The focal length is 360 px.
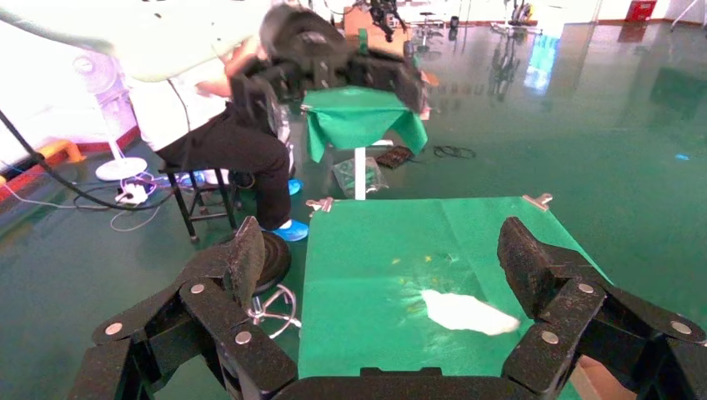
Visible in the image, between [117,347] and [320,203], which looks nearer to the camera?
[117,347]

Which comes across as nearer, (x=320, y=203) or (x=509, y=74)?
(x=320, y=203)

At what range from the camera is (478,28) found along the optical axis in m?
5.928

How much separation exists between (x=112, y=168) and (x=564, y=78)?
15.647 feet

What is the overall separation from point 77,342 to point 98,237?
0.750 metres

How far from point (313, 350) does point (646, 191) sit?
272.6cm

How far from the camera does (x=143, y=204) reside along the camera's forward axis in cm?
219.9

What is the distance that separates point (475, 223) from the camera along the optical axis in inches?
34.08

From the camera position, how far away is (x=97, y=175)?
8.055 ft

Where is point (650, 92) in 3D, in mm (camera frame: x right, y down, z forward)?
(3231, -1220, 3945)

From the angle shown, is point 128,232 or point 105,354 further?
point 128,232

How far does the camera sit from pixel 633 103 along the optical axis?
146.75 inches

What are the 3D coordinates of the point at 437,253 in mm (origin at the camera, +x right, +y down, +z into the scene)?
(173, 106, 775)

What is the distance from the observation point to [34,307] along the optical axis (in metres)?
1.562

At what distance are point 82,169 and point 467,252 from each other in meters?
2.926

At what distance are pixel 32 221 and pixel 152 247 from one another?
0.874 meters

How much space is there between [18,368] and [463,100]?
3911 millimetres

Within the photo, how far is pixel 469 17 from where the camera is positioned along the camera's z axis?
5.642m

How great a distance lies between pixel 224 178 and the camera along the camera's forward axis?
2242 millimetres

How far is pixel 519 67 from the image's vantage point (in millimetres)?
4728

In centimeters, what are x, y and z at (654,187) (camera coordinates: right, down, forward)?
(201.0, -10.9, 242.0)

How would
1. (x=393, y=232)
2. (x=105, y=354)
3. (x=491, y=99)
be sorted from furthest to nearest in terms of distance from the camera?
(x=491, y=99) > (x=393, y=232) > (x=105, y=354)

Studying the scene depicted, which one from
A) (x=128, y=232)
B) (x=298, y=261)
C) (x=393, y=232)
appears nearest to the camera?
(x=393, y=232)
